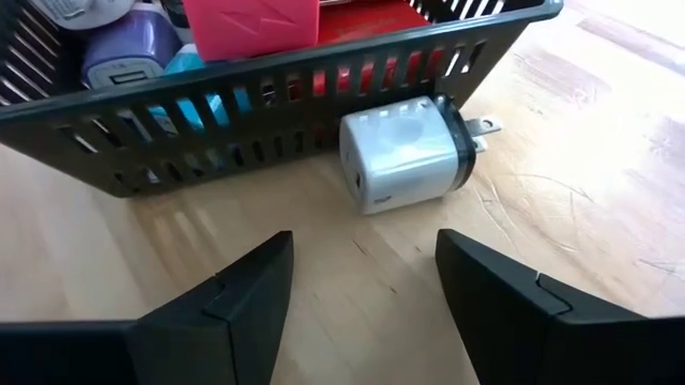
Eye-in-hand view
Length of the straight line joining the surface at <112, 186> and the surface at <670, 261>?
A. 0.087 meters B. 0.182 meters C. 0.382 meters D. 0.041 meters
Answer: B
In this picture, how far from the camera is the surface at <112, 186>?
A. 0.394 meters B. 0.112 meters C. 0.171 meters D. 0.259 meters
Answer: B
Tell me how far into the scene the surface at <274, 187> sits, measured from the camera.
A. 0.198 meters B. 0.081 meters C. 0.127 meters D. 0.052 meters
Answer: C
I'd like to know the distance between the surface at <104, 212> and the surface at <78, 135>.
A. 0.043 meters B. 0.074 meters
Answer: A
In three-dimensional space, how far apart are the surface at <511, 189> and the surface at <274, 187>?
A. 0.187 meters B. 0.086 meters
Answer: B
